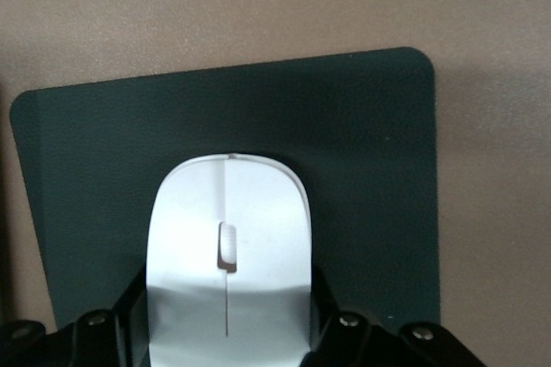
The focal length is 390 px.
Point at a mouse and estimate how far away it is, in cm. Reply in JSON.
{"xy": [229, 240], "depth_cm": 12.6}
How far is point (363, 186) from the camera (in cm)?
14.9
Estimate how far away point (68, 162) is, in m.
0.153
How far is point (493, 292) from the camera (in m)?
0.155
